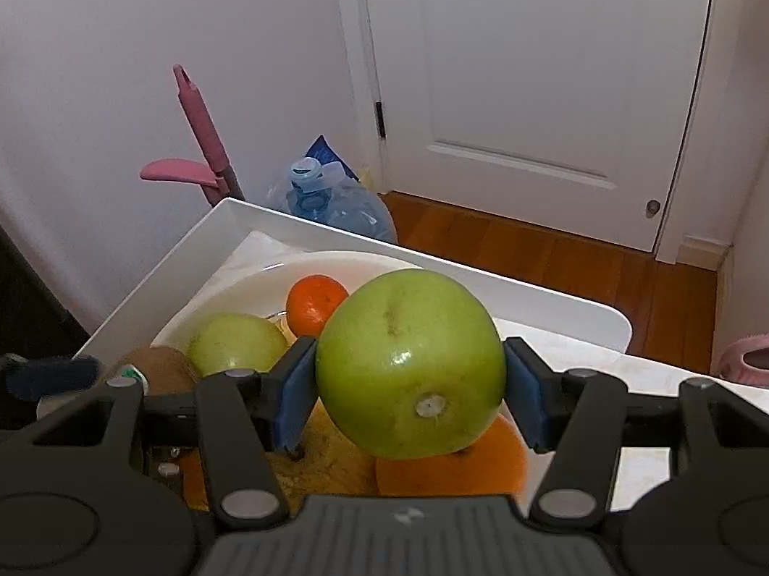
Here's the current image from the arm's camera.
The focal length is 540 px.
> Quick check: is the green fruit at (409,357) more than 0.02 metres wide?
Yes.
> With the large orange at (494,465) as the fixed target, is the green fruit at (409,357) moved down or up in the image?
Down.
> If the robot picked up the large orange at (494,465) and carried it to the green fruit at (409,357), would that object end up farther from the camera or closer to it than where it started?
Closer.
